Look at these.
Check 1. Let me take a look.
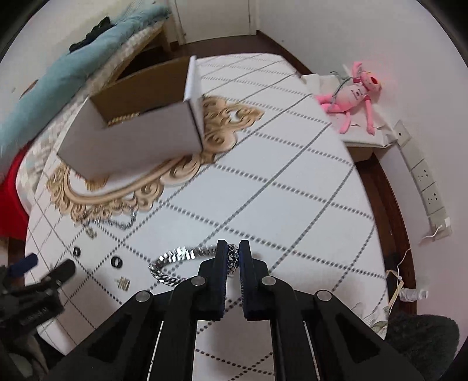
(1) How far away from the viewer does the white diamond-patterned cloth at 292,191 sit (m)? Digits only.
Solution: 0.165
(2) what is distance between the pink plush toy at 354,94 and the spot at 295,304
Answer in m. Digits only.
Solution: 0.749
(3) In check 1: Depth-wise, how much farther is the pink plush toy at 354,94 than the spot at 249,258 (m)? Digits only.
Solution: 0.380
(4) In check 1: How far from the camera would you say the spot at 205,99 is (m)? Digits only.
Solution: 0.234
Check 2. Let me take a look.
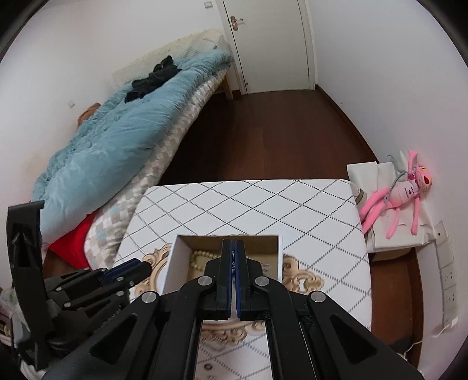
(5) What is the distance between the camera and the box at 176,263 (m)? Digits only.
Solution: 0.284
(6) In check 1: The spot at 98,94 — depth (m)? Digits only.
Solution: 0.179
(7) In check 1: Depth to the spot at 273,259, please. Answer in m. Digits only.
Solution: 0.142
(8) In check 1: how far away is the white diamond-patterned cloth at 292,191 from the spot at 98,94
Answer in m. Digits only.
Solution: 0.298
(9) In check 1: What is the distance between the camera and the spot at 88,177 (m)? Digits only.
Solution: 0.183
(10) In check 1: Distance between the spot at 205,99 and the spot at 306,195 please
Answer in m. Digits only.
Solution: 0.194
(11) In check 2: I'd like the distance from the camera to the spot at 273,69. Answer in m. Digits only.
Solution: 1.628
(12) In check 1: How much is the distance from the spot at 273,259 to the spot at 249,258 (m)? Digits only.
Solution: 0.051
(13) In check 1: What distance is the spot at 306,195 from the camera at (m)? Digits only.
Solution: 0.162
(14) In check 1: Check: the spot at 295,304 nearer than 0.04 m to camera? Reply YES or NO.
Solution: NO.
